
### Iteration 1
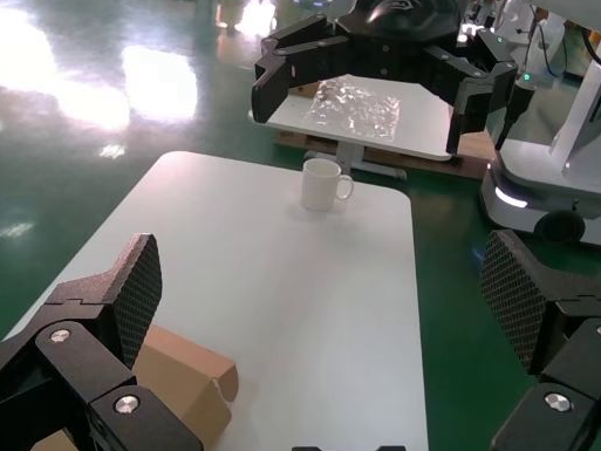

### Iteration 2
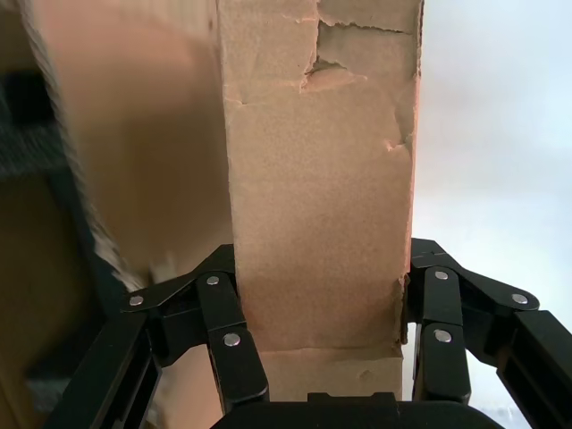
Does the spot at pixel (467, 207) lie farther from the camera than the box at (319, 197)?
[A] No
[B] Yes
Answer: B
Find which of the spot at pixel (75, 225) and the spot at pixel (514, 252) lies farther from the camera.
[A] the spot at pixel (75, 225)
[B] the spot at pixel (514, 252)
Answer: A
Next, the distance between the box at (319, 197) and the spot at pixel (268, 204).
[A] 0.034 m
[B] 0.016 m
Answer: B
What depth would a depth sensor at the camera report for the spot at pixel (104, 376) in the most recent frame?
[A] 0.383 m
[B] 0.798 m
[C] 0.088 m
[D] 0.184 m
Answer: C
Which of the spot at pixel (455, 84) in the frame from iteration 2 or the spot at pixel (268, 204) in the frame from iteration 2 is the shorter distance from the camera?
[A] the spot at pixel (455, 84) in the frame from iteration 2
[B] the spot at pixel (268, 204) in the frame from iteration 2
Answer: B
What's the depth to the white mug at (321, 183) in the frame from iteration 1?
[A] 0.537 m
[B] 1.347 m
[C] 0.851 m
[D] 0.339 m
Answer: C
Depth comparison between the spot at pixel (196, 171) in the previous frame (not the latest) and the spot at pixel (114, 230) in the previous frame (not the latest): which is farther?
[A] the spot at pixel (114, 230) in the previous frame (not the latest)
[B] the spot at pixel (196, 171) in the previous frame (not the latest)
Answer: B
